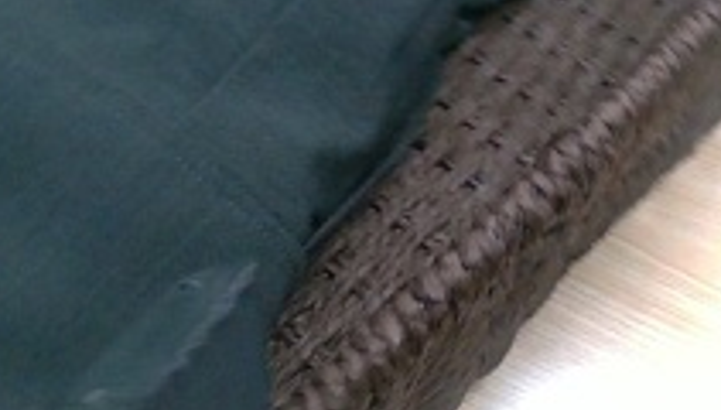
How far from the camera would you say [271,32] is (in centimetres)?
24.0

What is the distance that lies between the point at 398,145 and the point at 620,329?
0.315 feet

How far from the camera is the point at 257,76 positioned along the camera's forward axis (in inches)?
9.27

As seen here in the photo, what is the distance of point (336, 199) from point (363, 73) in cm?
4.2

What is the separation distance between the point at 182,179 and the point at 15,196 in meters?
0.043

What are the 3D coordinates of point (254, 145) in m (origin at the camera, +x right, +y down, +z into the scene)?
(-0.030, -0.017, 0.226)

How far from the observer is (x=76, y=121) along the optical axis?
0.725ft

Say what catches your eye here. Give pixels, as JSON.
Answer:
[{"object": "basket", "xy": [555, 148]}]

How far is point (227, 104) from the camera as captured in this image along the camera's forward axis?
0.755 ft

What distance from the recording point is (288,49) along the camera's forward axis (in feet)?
0.787

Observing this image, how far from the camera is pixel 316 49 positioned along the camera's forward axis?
242 millimetres

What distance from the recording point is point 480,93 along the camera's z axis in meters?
0.269

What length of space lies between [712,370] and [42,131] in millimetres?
209

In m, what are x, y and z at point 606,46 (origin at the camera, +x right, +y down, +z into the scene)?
(0.094, -0.061, 0.278)

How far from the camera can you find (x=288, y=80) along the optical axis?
0.238 metres
